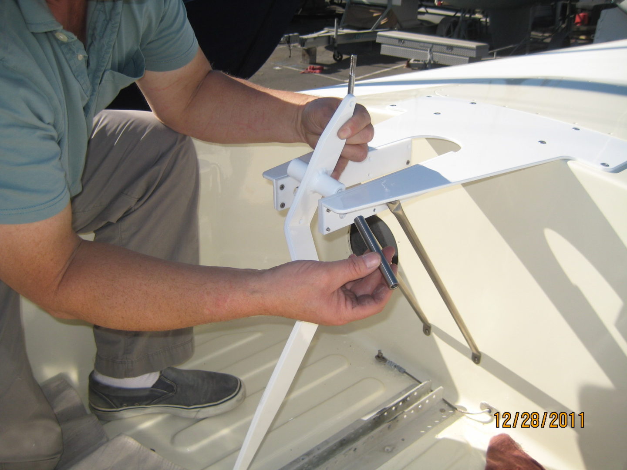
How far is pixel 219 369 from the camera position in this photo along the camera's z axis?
4.50 feet

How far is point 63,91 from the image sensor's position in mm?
803

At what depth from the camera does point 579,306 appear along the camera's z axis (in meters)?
0.96

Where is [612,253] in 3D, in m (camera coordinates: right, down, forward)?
(0.49, 0.03, 0.88)

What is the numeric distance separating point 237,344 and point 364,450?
0.47 meters

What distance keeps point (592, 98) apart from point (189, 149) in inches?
35.0

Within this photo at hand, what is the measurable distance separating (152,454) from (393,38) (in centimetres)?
302

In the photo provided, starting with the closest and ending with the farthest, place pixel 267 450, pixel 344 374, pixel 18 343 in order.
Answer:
pixel 18 343 → pixel 267 450 → pixel 344 374

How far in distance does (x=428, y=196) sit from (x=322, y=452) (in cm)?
58

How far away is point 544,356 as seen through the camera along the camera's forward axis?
105cm

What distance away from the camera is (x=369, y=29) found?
530 centimetres

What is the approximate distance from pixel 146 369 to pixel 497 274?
77cm

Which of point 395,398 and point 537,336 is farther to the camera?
point 395,398

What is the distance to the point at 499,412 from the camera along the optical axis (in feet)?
3.89

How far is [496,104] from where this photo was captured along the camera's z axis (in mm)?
1145

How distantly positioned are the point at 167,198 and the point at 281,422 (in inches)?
22.2

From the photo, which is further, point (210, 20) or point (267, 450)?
point (210, 20)

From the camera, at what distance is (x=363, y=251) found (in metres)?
1.38

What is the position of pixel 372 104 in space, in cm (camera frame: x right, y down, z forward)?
(14, -31, 126)

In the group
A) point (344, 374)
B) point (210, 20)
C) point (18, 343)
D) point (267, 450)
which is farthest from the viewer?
point (210, 20)

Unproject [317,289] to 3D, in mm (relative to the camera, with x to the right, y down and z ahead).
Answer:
(6, 74, 733)

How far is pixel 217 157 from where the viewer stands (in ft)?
4.53
